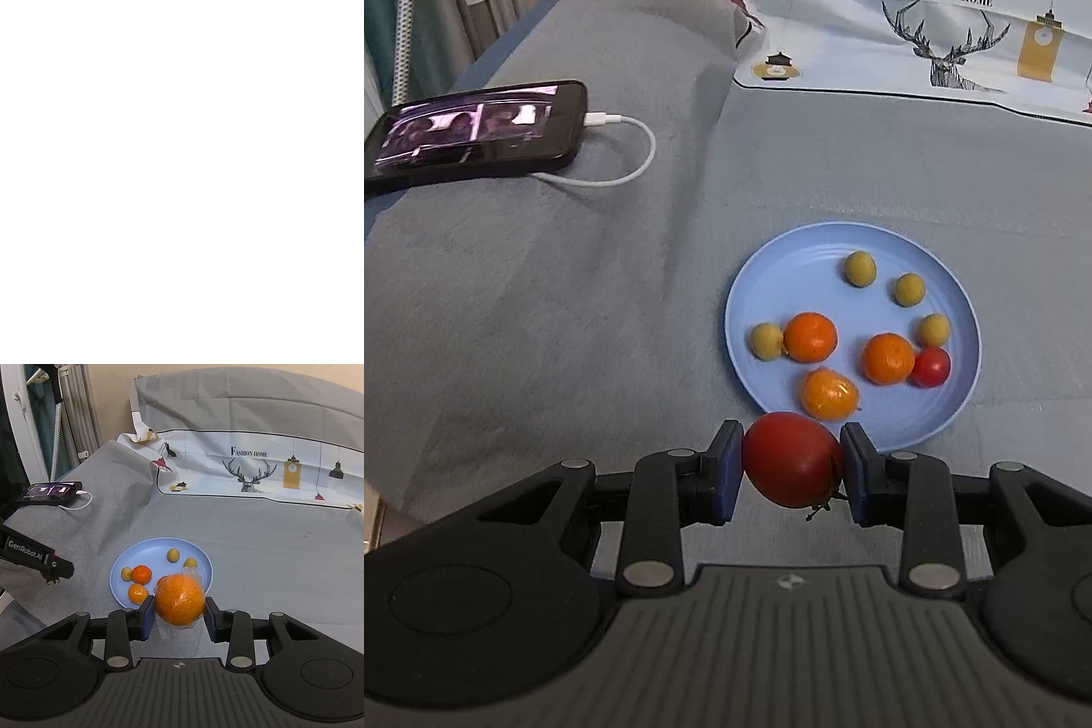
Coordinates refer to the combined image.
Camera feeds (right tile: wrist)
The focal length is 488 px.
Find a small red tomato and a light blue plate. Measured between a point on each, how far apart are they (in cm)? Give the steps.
Small red tomato: at (932, 368), depth ≈ 34.7 cm
Light blue plate: at (938, 414), depth ≈ 34.2 cm
Difference across the image ≈ 3.5 cm
Depth difference = 34.7 − 34.2 = 0.5 cm
Total distance = √(difference across the image² + depth difference²) = √(3.5² + 0.5²) = 3.5 cm
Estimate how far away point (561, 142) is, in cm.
24.3
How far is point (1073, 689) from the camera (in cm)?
3.5
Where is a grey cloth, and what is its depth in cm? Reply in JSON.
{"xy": [547, 304], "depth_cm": 23.5}
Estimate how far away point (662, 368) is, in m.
0.314
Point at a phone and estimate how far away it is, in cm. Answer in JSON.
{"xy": [474, 135], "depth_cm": 23.3}
